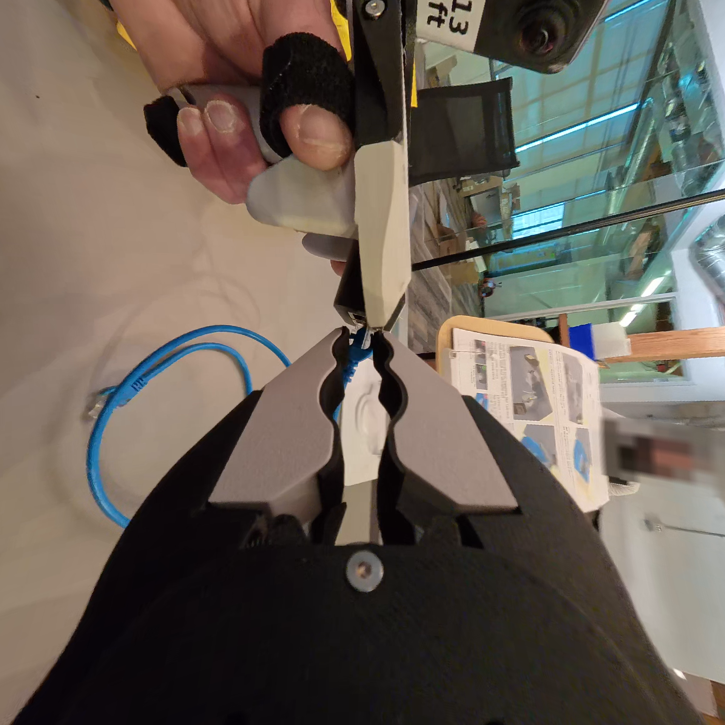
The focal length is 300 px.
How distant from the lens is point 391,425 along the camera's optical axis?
0.273 feet

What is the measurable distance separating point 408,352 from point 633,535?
16.302 ft

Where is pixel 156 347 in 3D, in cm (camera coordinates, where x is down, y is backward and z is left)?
(-1.3, -25.9, 17.5)

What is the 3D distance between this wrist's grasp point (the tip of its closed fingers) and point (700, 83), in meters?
5.321

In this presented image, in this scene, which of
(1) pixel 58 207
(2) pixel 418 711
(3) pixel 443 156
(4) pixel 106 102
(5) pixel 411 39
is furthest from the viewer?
(3) pixel 443 156

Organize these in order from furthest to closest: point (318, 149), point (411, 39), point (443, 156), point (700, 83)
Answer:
point (700, 83) → point (443, 156) → point (411, 39) → point (318, 149)

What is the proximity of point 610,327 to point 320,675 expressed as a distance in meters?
1.922

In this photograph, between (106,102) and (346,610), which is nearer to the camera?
(346,610)

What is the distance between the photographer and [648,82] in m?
4.226

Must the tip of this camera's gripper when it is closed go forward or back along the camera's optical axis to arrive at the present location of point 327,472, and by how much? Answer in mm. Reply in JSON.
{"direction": "back", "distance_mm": 82}

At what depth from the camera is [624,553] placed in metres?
3.477

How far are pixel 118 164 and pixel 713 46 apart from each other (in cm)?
449.3

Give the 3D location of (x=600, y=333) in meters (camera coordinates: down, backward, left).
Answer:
(-0.144, -1.514, -1.187)

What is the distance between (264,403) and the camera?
8.9 cm

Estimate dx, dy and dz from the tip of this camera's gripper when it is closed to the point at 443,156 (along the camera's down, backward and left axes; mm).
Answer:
(-795, -1041, -316)

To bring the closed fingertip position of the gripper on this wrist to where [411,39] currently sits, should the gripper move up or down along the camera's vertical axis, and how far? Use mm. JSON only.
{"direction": "up", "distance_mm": 113}

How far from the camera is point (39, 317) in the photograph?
197 millimetres

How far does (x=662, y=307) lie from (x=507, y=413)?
15.148ft

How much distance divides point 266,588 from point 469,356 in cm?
48.1

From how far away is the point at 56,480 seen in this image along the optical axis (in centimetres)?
19.8

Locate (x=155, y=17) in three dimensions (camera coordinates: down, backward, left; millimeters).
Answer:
(-137, -120, 82)

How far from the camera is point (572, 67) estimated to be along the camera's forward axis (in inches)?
167.50

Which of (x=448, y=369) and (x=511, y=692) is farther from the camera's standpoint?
(x=448, y=369)

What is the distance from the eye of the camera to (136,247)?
0.823 feet

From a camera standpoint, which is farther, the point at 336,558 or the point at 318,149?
the point at 318,149

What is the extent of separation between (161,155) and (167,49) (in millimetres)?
184

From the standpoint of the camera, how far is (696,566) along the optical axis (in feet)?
10.521
